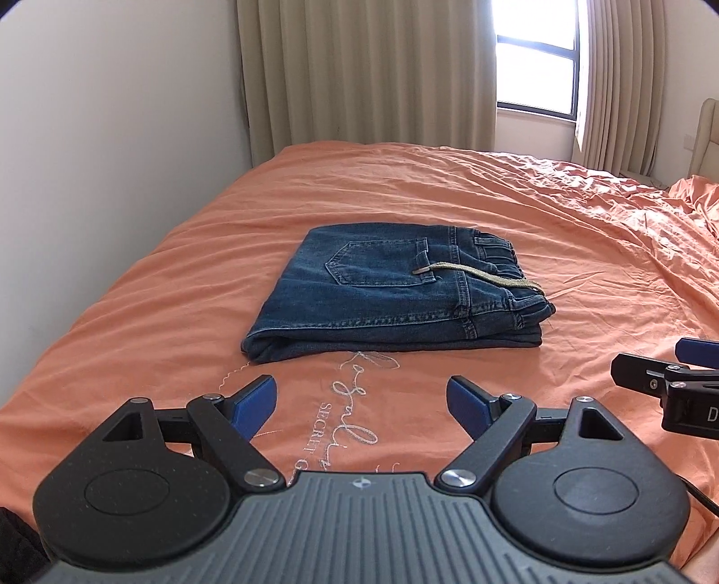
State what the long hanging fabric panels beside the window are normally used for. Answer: Blocking light and giving privacy.
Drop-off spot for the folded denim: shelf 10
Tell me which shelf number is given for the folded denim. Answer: The folded denim should go on shelf 10.
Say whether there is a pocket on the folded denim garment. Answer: Yes, there is.
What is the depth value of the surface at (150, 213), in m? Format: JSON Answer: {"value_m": 1.064}
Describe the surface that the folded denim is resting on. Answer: It is resting on a bed covered with an orange sheet.
